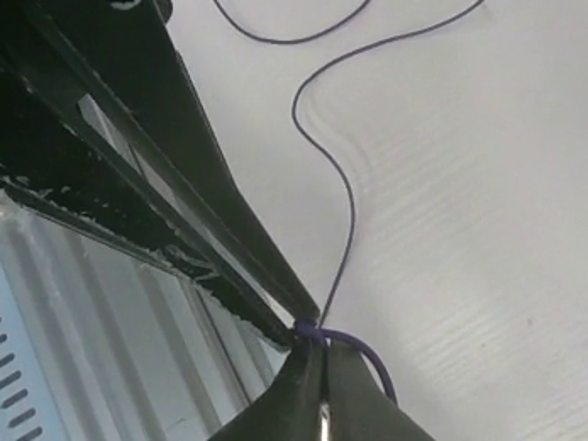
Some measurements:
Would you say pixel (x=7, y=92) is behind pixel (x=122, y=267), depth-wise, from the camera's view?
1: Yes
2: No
2
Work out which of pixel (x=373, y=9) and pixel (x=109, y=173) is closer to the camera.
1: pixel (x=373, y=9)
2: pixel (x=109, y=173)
2
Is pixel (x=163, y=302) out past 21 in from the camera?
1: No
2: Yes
1
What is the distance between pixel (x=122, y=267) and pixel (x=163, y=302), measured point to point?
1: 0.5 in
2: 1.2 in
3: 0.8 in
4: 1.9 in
2
